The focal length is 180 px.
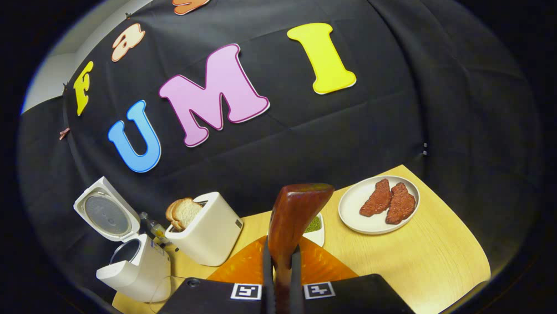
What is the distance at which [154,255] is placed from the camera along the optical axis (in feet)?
1.185

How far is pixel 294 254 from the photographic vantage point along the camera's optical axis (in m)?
0.101

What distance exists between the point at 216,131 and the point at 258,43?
1.244ft

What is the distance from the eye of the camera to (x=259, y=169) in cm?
63.6

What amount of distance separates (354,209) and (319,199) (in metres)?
0.375

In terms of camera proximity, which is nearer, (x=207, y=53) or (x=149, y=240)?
(x=149, y=240)

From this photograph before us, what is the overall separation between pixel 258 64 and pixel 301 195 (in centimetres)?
55.7

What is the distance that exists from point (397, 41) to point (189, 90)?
835 millimetres

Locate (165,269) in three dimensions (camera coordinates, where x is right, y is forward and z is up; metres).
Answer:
(-0.353, 0.353, -0.397)

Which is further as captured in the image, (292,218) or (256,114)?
(256,114)

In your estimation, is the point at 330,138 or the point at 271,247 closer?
the point at 271,247

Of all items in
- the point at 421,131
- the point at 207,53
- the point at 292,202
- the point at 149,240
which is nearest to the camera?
the point at 292,202

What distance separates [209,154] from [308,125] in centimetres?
37.0

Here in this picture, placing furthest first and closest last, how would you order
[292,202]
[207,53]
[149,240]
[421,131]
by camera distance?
[421,131]
[207,53]
[149,240]
[292,202]

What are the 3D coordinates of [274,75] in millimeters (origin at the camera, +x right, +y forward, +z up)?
(-13, 515, 296)

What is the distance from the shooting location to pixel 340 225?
379 mm

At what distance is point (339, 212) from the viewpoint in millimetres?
387

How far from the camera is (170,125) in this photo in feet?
1.913

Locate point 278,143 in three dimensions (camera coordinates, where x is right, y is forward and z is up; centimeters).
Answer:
(0.1, 59.9, 5.3)

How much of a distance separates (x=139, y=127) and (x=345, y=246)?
2.844 feet

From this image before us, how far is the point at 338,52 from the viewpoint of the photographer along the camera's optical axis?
1.563ft

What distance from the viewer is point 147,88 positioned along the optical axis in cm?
52.3

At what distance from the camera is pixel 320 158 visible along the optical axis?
615mm
